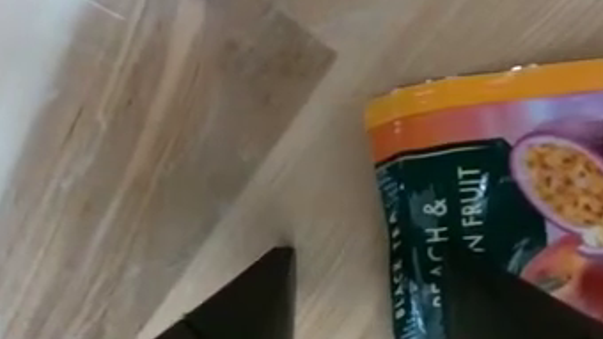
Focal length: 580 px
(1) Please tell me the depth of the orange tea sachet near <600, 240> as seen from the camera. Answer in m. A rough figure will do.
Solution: 0.09 m
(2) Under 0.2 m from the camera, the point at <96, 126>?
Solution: yes
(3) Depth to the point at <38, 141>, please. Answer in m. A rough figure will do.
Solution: 0.10 m
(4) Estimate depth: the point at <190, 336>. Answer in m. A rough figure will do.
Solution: 0.07 m
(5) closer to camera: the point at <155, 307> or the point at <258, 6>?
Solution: the point at <258, 6>
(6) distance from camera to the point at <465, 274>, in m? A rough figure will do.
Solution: 0.09 m
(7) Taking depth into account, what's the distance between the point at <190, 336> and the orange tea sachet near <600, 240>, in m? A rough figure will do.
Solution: 0.07 m
